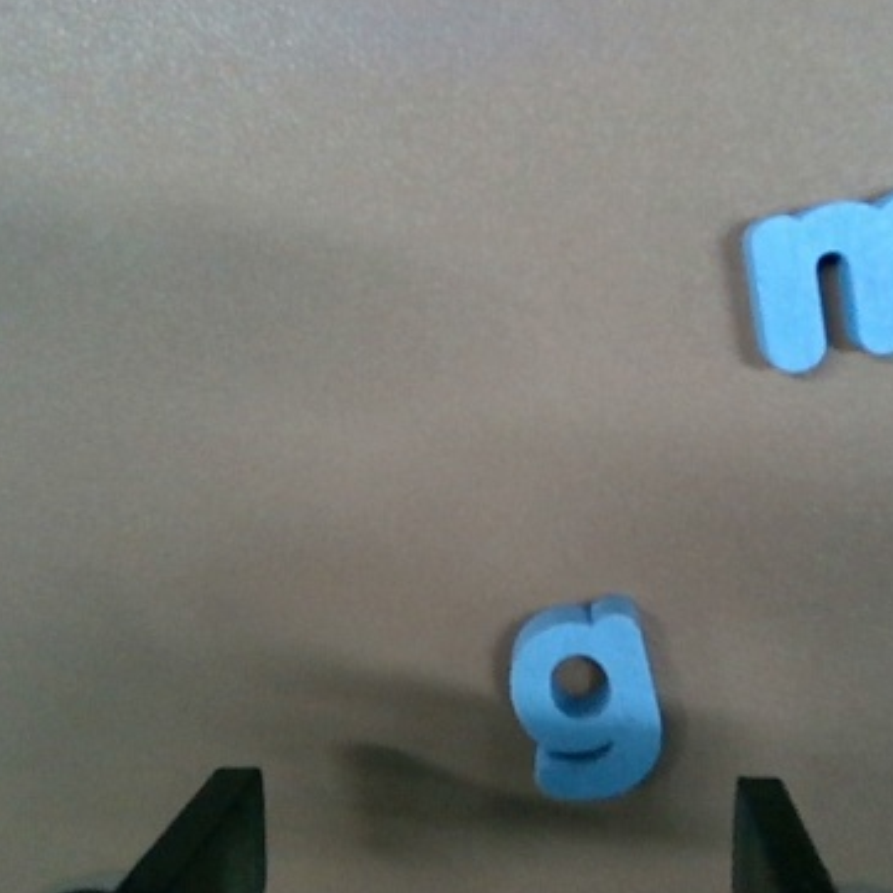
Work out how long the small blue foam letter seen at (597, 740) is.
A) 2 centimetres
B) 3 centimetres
B
